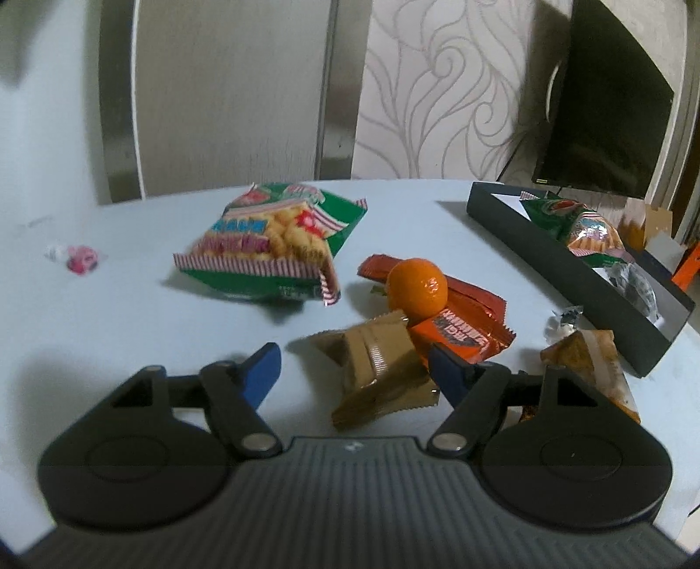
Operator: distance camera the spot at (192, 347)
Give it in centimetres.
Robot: About 17.5 cm from the camera.
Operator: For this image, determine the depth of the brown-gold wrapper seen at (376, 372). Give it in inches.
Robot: Close to 5.9 in.
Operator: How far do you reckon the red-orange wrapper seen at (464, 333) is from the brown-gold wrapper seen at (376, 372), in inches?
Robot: Approximately 2.6 in.
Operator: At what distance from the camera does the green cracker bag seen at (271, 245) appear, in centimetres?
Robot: I'd say 18.2 cm.
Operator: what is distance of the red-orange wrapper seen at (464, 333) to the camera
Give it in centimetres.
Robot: It's about 18.4 cm away.
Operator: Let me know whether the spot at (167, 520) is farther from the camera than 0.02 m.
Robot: Yep
